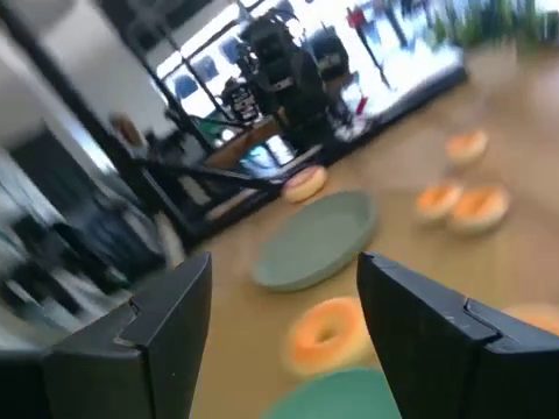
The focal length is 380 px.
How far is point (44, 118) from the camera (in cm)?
383.5
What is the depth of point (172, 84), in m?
3.652
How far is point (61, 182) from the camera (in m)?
3.463
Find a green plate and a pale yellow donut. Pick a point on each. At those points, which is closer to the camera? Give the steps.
Green plate: at (322, 238), depth ≈ 50.5 cm
Pale yellow donut: at (303, 185), depth ≈ 66.5 cm
Comparison: 50.5 < 66.5
Closer: green plate
